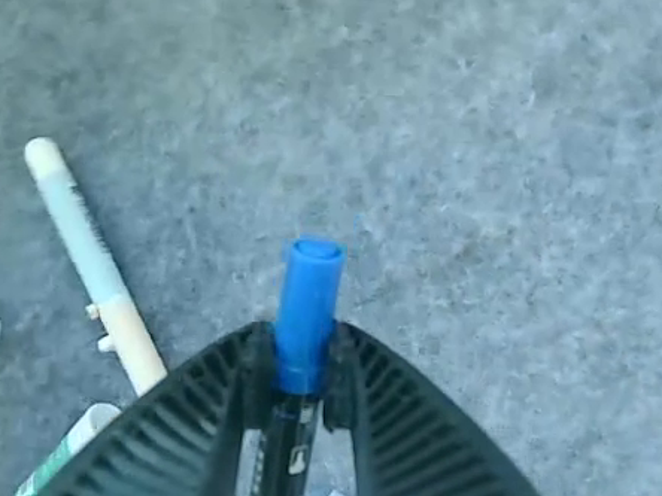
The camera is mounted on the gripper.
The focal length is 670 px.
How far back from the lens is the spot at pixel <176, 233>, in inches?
I'd estimate 9.3 in.
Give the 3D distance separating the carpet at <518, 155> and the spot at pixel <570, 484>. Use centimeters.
They're about 10.1 cm apart.
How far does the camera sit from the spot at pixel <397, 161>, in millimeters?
I'd say 211 mm.
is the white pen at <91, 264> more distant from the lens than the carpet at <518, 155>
yep
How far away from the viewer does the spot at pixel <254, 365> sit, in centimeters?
The spot at pixel <254, 365> sits about 11.8 cm away.
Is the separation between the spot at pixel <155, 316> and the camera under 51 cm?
yep
